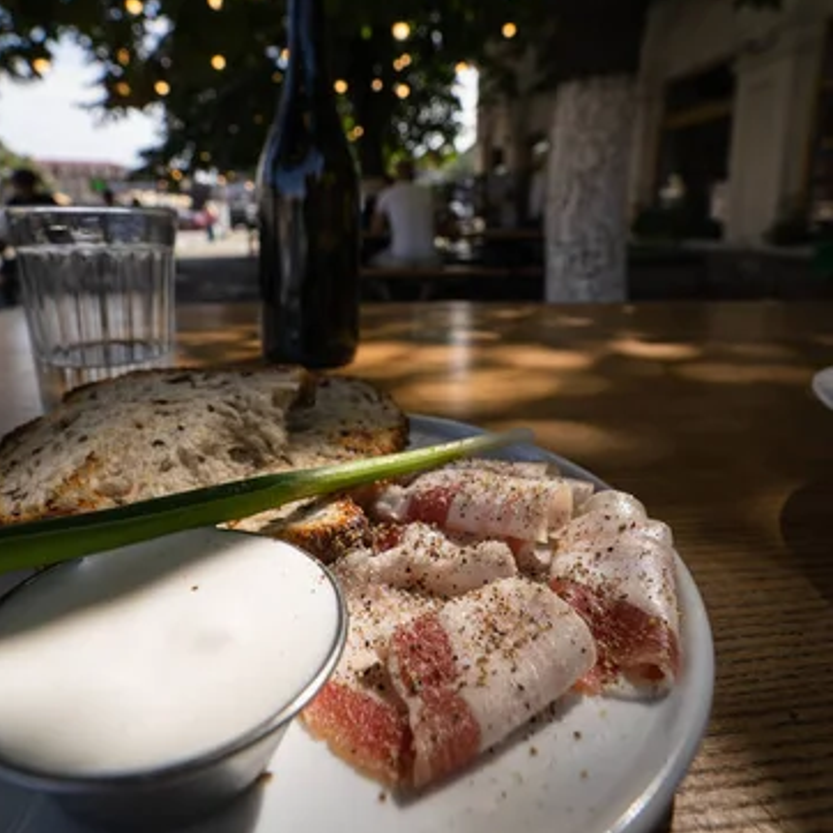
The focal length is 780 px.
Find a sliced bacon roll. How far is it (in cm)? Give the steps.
Pixel: (486, 507)
Opposite edges: (376, 495), (574, 514)
Size in pixels = sqrt((574 - 376)^2 + (514 - 495)^2) = 199 px
True size ≈ 5.4 cm
Distance = focal length * true size / size in pixels = 780 * 5.4 / 199 = 21.2 cm
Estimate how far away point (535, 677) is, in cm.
14.8
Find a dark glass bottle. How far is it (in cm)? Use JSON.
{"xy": [309, 201], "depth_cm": 46.3}
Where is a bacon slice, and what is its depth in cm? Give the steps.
Pixel: (484, 670)
Opposite edges: (410, 730), (564, 604)
Size in pixels = sqrt((564 - 410)^2 + (730 - 604)^2) = 199 px
True size ≈ 3.9 cm
Distance = focal length * true size / size in pixels = 780 * 3.9 / 199 = 15.3 cm
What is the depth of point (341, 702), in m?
0.151
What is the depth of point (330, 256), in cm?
45.7
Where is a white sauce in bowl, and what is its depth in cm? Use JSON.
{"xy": [146, 654], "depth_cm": 14.1}
